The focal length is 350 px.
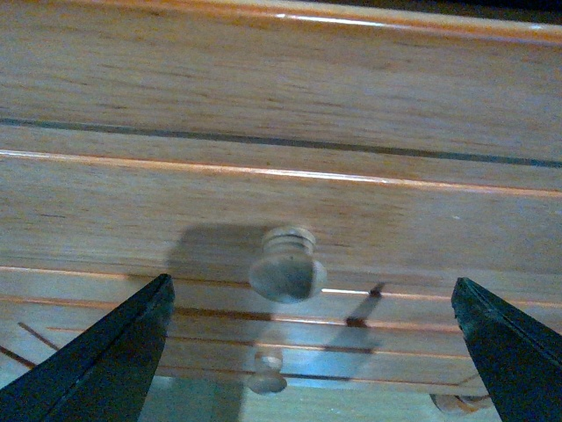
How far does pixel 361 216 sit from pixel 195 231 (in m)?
0.048

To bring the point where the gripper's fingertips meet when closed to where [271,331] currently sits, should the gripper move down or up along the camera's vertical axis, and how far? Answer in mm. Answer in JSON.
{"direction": "down", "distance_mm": 36}

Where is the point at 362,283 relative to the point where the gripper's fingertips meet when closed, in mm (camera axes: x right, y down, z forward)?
(21, 3, 27)

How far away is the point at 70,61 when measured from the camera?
0.064m

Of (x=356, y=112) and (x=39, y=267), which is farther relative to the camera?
(x=39, y=267)

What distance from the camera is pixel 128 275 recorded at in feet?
0.413

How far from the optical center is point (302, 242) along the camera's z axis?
0.100 metres

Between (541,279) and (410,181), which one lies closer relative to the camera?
(410,181)

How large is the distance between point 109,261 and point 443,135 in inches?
4.26

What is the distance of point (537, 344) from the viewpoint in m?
0.073

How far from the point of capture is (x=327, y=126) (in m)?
0.075

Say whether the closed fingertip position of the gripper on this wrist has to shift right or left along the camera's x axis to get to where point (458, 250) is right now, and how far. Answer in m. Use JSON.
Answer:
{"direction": "right", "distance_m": 0.047}

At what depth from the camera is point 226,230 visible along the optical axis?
0.334ft

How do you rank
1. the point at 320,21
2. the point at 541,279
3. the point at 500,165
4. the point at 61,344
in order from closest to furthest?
the point at 320,21 → the point at 500,165 → the point at 541,279 → the point at 61,344

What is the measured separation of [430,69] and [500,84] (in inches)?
0.58

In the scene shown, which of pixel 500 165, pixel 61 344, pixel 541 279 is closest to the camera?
pixel 500 165

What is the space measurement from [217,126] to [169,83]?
0.50 inches

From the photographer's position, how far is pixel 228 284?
129mm

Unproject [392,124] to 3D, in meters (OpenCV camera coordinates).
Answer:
(0.024, -0.019, 0.074)

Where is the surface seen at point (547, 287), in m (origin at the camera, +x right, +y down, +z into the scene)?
(0.097, 0.026, 0.127)

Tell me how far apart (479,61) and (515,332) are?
0.059m

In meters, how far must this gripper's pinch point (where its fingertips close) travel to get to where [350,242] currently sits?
0.019

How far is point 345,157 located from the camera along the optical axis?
0.081 metres

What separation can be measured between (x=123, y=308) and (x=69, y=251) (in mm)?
46

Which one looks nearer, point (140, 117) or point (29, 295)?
point (140, 117)

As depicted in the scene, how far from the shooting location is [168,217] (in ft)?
0.322

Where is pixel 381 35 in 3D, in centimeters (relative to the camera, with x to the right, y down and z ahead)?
(1.8, -3.1, 6.0)
